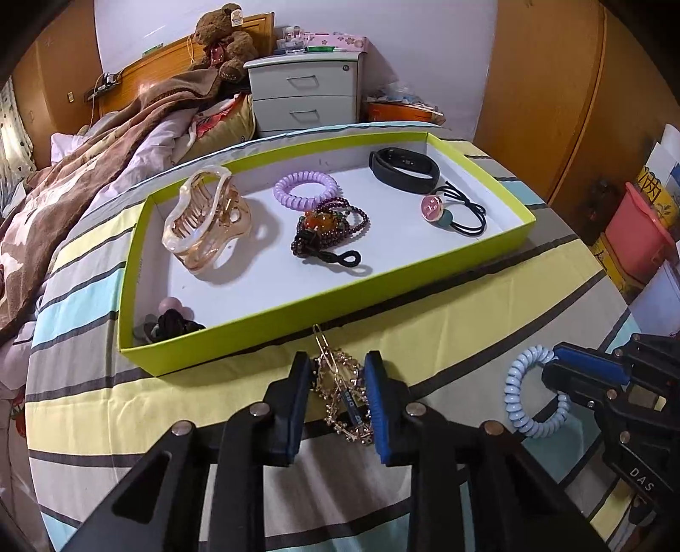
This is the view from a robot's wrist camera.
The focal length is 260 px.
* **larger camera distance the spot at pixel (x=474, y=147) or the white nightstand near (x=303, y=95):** the white nightstand near (x=303, y=95)
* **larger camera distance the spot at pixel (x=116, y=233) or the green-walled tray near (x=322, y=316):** the spot at pixel (x=116, y=233)
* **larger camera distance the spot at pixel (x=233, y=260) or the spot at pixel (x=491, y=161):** the spot at pixel (x=491, y=161)
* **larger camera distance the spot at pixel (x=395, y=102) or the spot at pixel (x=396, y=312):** the spot at pixel (x=395, y=102)
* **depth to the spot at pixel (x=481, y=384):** 117 millimetres
